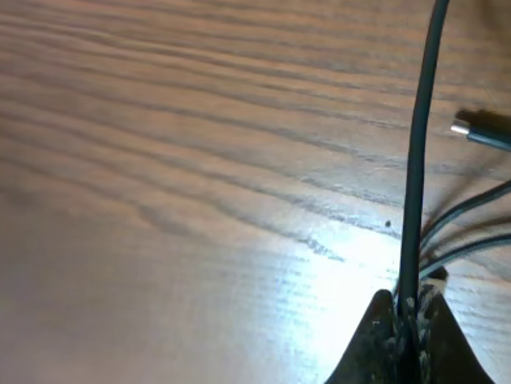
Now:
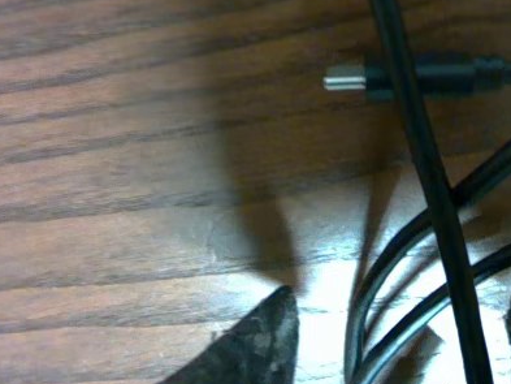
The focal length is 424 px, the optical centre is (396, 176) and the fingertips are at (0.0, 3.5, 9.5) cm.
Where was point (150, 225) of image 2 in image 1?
[341, 161]
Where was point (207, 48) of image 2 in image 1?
[408, 93]
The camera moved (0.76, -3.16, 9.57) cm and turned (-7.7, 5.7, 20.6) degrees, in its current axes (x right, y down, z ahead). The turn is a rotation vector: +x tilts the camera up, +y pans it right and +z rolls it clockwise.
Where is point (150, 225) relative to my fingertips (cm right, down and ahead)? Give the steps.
Same point in image 1: (341, 161)
Lens distortion: small
Corrected for the turn = (341, 161) rotated by (7.7, -5.7, -20.6) degrees = (285, 132)
Shift in x = 285 - 150 = 135 px
Pixels from centre = 285 - 396 = -111 px
Depth = (focal length × move right - pixels from centre × move ahead) / shift = (424 × 0.76 - (-111) × 9.57) / 135 = (322.24 - (-1062.27)) / 135 = 1384.51 / 135 = 10.3 cm
Right of the camera = (x - centre x) × depth / focal length = (150 - 396) × 10.3 / 424 = -6.0 cm
Down from the camera = (y - centre y) × depth / focal length = (225 - 176) × 10.3 / 424 = 1.2 cm
Offset = (right, down, depth) - fingertips = (-6.0, 1.2, 10.3) - (0.0, 3.5, 9.5) = (-6.0, -2.3, 0.8) cm
If I closed now, would that point be between the fingertips? no
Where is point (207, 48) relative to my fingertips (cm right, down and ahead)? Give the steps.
Same point in image 1: (408, 93)
Lens distortion: small
Corrected for the turn = (408, 93) rotated by (7.7, -5.7, -20.6) degrees = (325, 41)
Shift in x = 325 - 207 = 118 px
Pixels from centre = 325 - 396 = -71 px
Depth = (focal length × move right - pixels from centre × move ahead) / shift = (424 × 0.76 - (-71) × 9.57) / 118 = (322.24 - (-679.47)) / 118 = 1001.71 / 118 = 8.5 cm
Right of the camera = (x - centre x) × depth / focal length = (207 - 396) × 8.5 / 424 = -3.8 cm
Down from the camera = (y - centre y) × depth / focal length = (48 - 176) × 8.5 / 424 = -2.6 cm
Offset = (right, down, depth) - fingertips = (-3.8, -2.6, 8.5) - (0.0, 3.5, 9.5) = (-3.8, -6.1, -1.0) cm
If I closed now, would that point be between the fingertips? no
